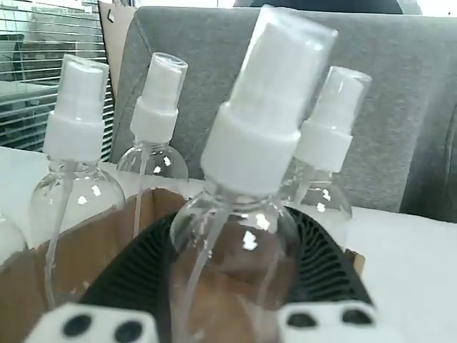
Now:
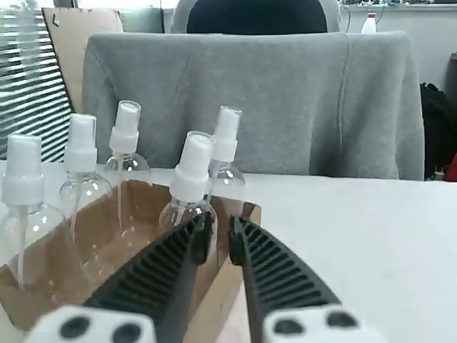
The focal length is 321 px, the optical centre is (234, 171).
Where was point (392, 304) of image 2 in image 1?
out of view
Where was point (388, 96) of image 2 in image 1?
out of view
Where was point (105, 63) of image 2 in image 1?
[150, 41]
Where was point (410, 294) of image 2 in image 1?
out of view
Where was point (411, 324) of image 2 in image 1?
out of view
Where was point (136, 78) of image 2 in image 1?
hidden
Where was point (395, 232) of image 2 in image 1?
out of view
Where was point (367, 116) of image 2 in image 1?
out of view
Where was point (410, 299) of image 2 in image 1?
out of view
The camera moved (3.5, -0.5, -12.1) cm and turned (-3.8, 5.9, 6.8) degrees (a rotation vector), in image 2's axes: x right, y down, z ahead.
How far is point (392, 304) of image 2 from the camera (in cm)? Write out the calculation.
Match in image 1: out of view, so can't triangulate
Depth by eye ~ 28.5 cm
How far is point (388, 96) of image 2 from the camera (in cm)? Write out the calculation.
Match in image 1: out of view, so can't triangulate
Depth by eye ~ 46.0 cm
